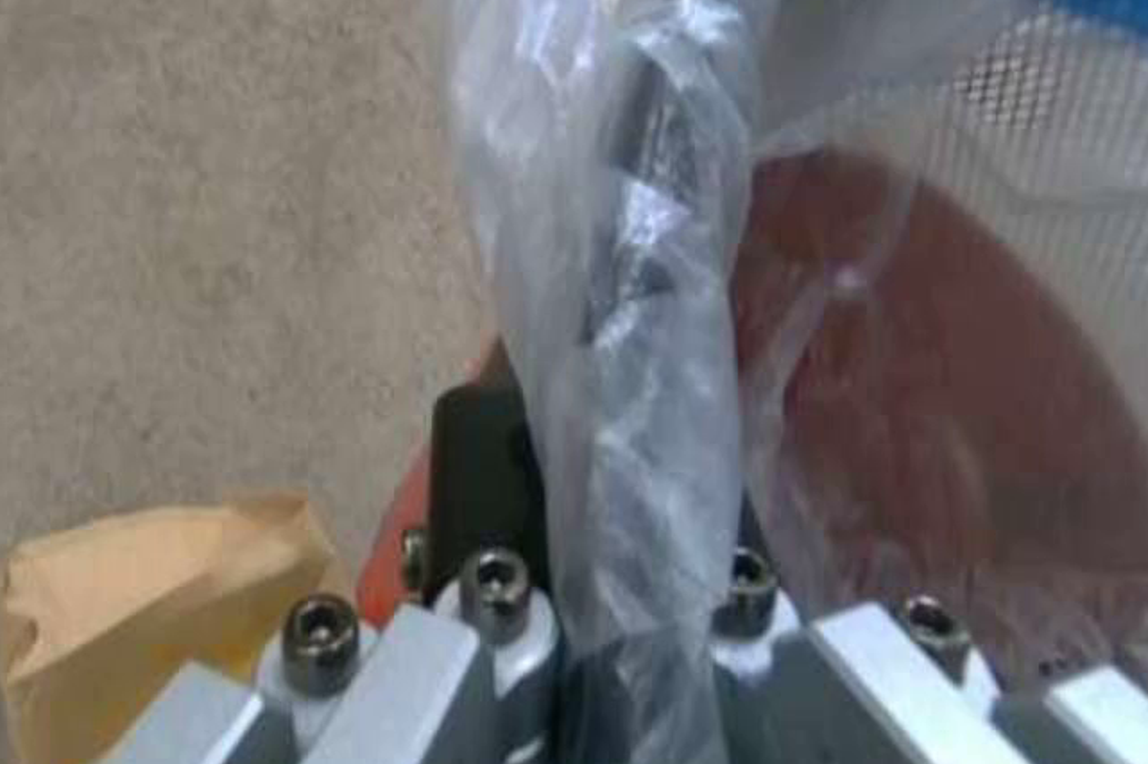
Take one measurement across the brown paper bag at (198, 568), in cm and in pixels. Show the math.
Physical size ≈ 15.9 cm
Edge pixels: (4, 699), (304, 497)
Size in pixels = √((304 − 4)² + (699 − 497)²) = 362 px
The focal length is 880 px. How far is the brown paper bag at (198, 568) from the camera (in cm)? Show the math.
Distance = focal length × physical size / size in pixels = 880 × 15.9 / 362 = 38.7 cm
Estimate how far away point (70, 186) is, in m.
0.50
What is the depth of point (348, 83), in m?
0.58
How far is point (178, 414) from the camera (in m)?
0.48
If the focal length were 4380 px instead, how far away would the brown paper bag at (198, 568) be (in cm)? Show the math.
Distance = focal length × physical size / size in pixels = 4380 × 15.9 / 362 = 192.4 cm
